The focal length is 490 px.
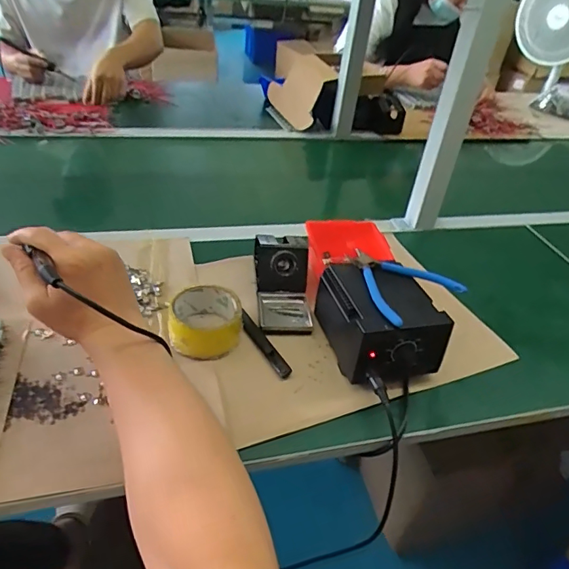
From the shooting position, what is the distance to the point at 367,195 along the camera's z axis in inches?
57.69

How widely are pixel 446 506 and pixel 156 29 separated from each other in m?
1.35

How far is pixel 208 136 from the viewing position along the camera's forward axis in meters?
1.16

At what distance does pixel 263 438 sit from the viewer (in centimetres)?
50.9

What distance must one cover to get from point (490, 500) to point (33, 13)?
1834mm

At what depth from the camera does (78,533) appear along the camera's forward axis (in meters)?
1.05

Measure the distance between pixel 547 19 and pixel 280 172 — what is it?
1422 mm

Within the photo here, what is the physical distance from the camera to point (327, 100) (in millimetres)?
1228

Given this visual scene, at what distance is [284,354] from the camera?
60.7 centimetres

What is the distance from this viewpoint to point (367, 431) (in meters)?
0.54

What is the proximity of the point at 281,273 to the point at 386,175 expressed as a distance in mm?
859

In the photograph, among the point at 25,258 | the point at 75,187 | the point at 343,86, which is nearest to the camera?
the point at 25,258

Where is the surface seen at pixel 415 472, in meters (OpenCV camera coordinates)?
(0.287, 0.414, 1.073)

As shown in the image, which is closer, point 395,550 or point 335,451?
point 335,451

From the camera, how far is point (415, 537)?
44.18 inches

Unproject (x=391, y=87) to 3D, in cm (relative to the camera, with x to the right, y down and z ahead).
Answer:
(32.6, -60.0, 148.7)

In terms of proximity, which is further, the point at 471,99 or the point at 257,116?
the point at 257,116

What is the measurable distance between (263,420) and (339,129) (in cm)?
89.6

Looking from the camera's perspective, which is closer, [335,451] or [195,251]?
[335,451]

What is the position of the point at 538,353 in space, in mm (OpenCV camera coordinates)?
(359, 98, 690)

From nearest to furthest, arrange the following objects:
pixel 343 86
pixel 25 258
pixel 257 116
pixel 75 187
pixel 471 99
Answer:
pixel 25 258 < pixel 471 99 < pixel 75 187 < pixel 343 86 < pixel 257 116

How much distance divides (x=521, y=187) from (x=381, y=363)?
3.821 ft

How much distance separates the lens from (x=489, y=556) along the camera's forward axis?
111.6cm
